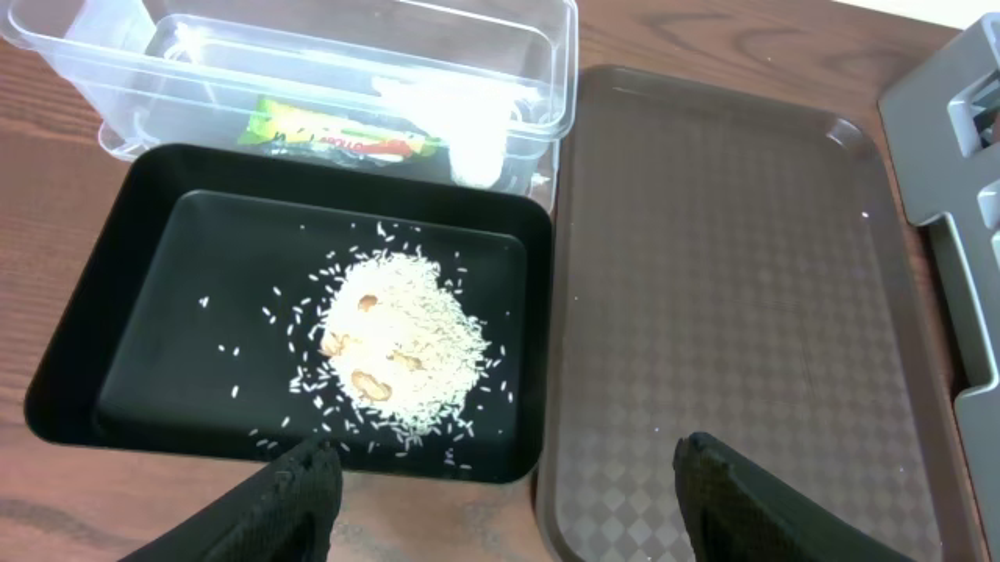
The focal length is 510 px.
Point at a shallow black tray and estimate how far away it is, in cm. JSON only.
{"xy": [230, 220], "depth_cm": 34.7}
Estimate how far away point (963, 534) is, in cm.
33.9
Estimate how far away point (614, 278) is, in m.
0.379
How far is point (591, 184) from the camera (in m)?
0.409
